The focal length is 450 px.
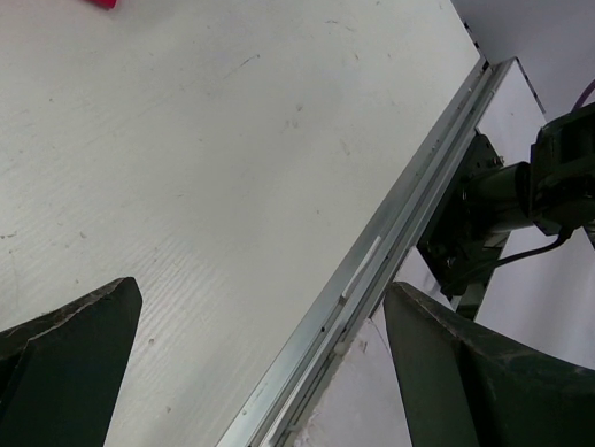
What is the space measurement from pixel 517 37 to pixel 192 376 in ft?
1.996

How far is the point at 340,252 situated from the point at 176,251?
13.5cm

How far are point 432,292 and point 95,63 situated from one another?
322mm

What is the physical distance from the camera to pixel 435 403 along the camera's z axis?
10.3cm

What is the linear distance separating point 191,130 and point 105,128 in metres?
0.054

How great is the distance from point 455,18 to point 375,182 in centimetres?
30.1

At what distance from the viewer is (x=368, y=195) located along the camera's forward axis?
14.96 inches

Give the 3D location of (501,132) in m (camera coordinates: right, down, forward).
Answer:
(0.251, -0.112, 0.570)

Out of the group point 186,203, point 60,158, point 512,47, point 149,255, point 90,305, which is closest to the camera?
point 90,305

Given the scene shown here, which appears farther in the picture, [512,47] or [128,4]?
[512,47]

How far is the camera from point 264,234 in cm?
30.1

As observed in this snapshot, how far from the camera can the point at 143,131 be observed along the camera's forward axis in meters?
0.259

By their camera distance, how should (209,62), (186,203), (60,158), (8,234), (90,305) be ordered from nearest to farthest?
(90,305) < (8,234) < (60,158) < (186,203) < (209,62)

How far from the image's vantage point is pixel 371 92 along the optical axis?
1.359 feet

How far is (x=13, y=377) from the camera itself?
0.079 meters

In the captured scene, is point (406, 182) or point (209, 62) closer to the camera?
point (209, 62)

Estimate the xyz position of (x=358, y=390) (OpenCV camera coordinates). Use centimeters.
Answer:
(4.4, 12.1, 32.4)

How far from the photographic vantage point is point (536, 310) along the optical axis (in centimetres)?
54.9

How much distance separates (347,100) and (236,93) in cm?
11.6

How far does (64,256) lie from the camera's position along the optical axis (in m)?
0.216

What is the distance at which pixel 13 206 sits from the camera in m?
0.206

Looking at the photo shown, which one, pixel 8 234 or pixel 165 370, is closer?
pixel 8 234

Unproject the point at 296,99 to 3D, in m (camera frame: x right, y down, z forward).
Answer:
(-0.001, -0.095, 0.349)
